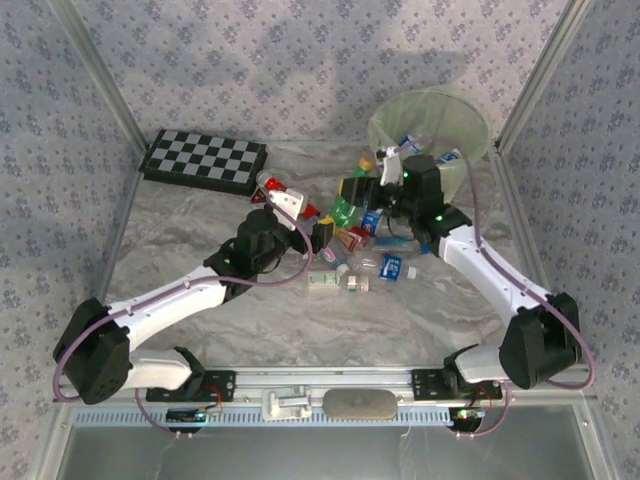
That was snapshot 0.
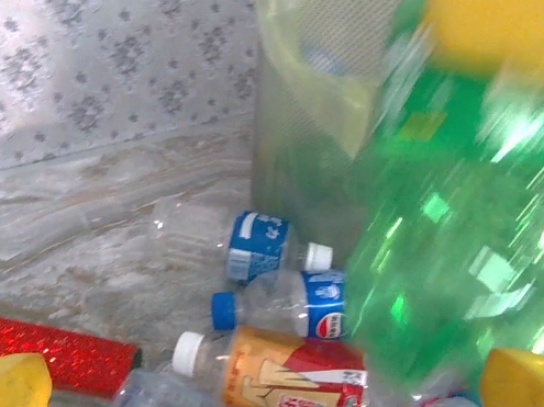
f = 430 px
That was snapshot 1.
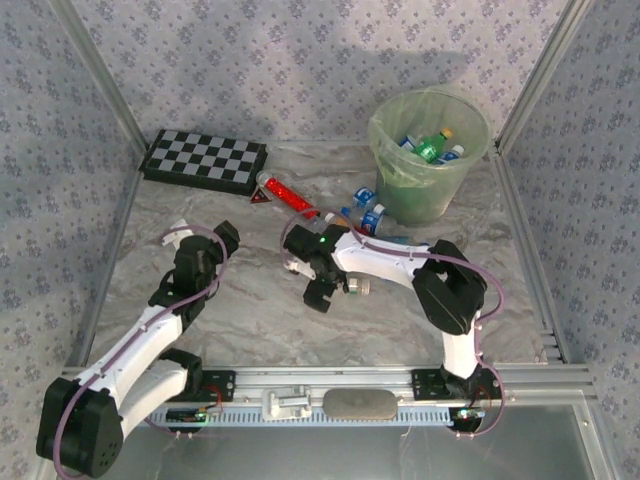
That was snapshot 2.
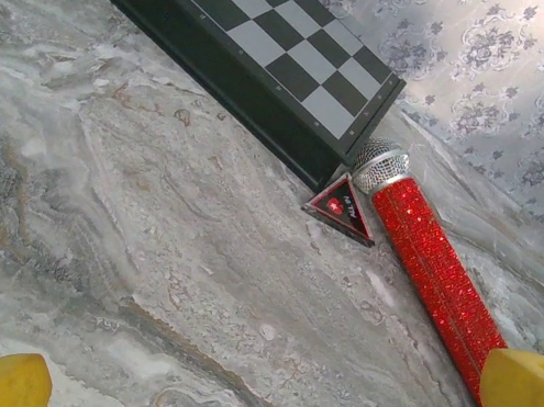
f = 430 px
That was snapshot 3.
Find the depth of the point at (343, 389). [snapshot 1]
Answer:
I'd say 266 mm.
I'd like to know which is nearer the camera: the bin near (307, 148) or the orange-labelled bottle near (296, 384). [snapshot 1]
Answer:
The orange-labelled bottle is nearer.
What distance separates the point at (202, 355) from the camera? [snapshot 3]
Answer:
The depth is 235 mm.
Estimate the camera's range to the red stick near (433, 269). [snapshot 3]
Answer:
332 mm or so.
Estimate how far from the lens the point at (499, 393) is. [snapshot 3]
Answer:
It's 86 mm away.
